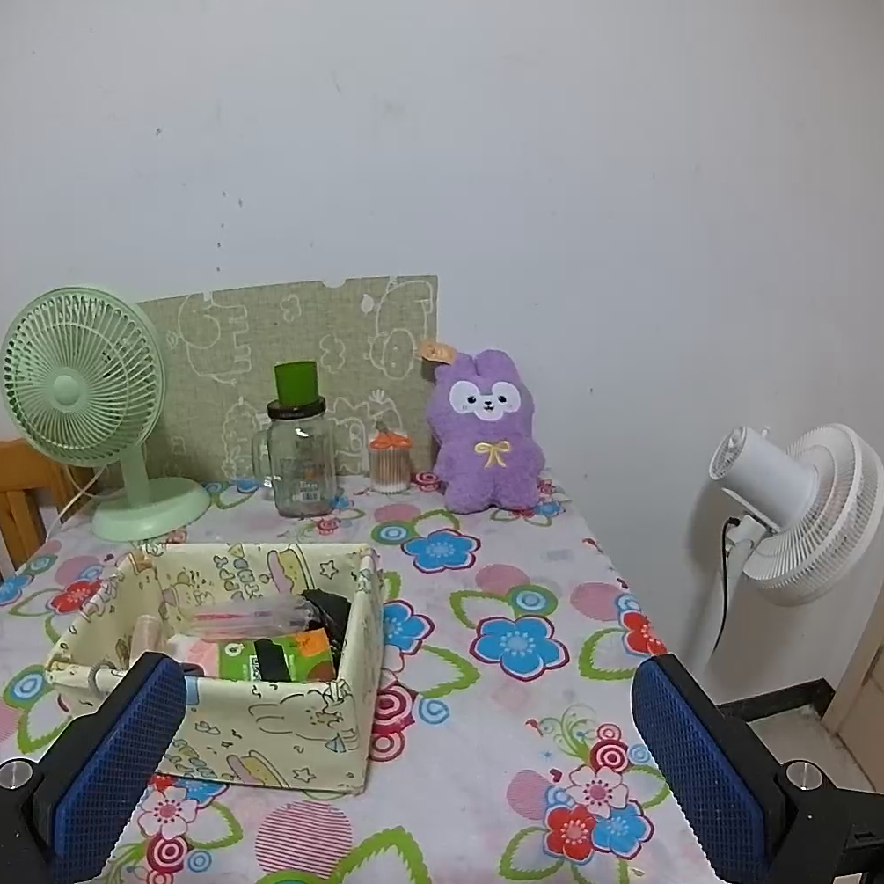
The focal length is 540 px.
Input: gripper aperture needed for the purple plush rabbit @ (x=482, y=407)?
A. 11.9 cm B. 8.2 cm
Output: A. 11.9 cm
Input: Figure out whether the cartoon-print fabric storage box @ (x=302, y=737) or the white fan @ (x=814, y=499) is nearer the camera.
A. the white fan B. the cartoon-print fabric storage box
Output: B. the cartoon-print fabric storage box
